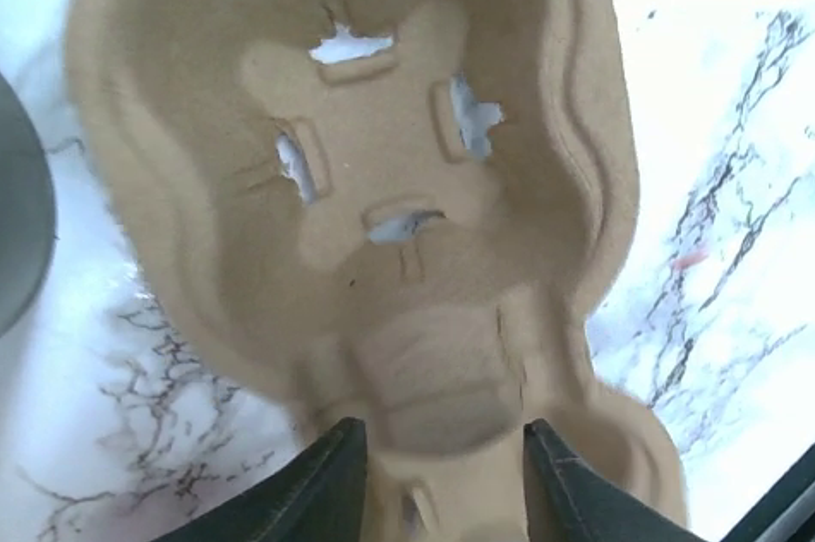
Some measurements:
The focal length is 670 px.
Question: How far do the fingertips need to slide left or right to match up with the brown pulp carrier at column 381, row 187?
Answer: Roughly 0.017 meters to the left for the brown pulp carrier at column 381, row 187.

Question: The brown pulp carrier at column 381, row 187: how far in front of the fingers, along the direction the hand points?
Answer: Estimated 0.065 meters.

